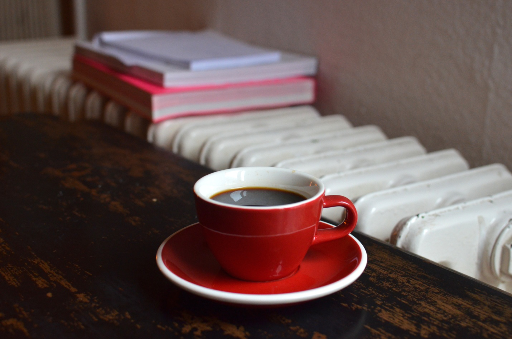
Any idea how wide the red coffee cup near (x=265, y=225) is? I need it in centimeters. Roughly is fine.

About 10 centimeters, judging by the image.

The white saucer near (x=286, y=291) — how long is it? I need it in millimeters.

Looks like 135 millimeters.

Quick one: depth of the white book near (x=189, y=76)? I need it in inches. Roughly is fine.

The camera is 36 inches from the white book near (x=189, y=76).

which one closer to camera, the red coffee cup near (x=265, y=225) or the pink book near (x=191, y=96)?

I'd say the red coffee cup.

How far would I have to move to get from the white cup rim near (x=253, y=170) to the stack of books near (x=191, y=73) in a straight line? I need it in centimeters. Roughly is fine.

Close to 39 centimeters.

